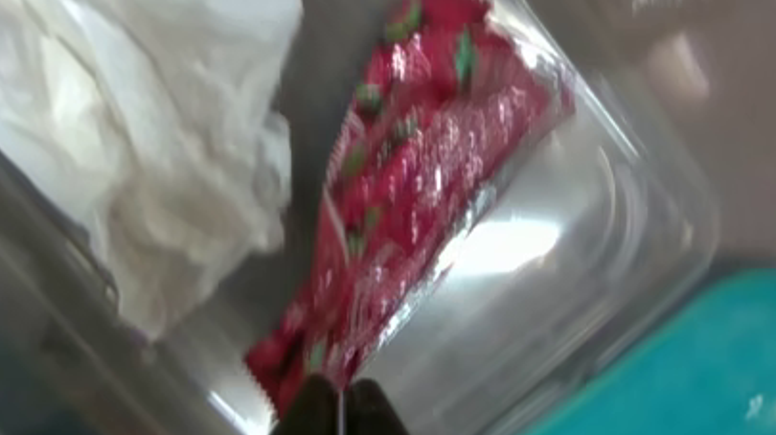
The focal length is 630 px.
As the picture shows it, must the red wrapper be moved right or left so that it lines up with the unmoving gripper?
left
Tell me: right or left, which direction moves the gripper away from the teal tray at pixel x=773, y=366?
left
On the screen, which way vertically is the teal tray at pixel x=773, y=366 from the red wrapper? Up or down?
down
